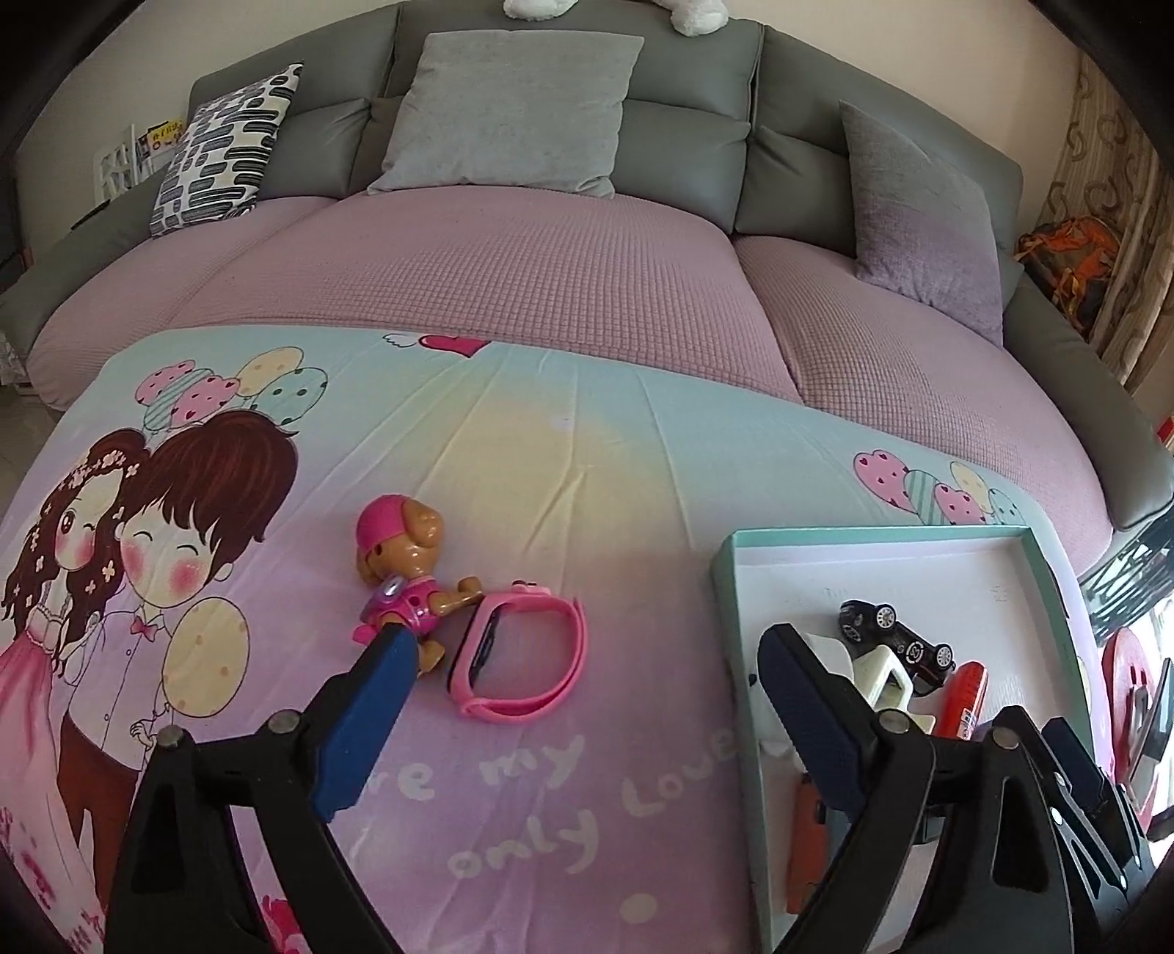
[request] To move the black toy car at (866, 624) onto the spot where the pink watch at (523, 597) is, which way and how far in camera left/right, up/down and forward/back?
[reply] left: 0.155 metres; up: 0.016 metres; forward: 0.011 metres
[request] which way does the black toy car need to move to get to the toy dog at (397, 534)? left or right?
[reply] left
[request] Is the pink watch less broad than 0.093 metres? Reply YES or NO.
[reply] YES
